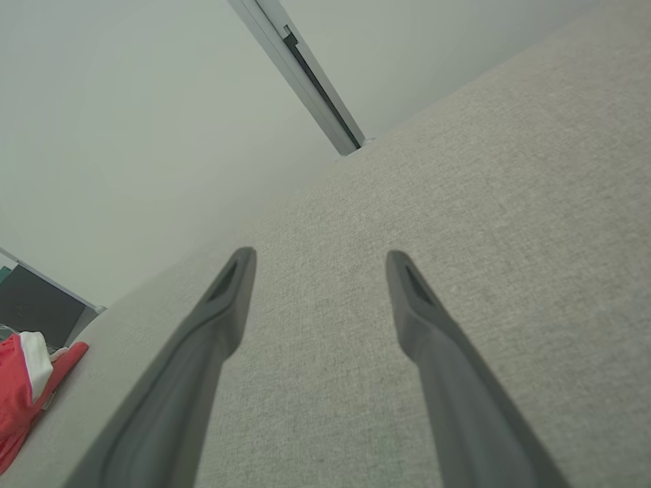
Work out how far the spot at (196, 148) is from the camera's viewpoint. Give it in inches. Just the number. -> 27.9
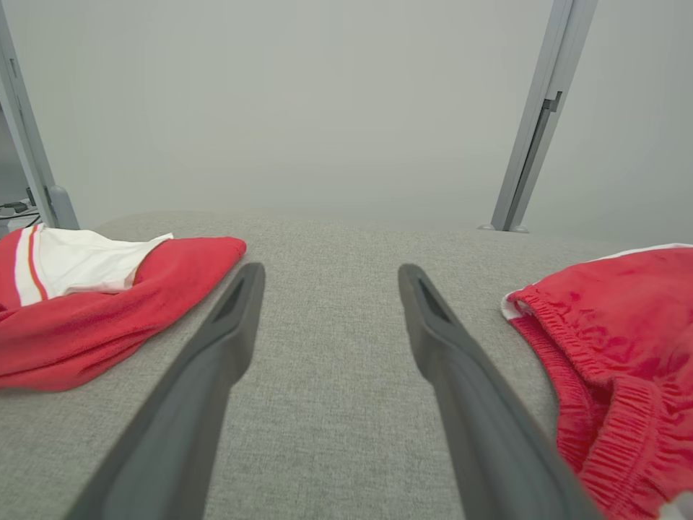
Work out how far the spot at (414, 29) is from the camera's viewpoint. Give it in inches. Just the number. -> 22.3
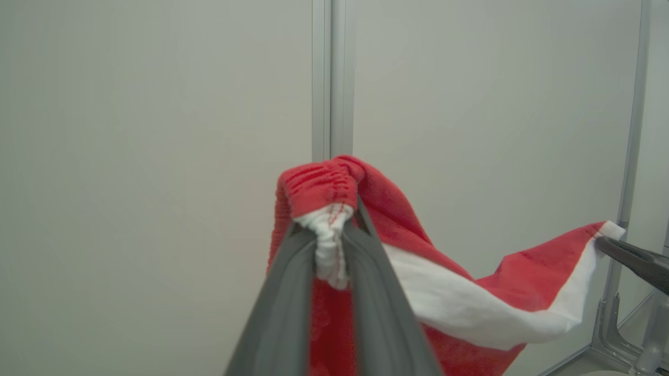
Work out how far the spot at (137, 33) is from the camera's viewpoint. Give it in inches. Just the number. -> 11.1
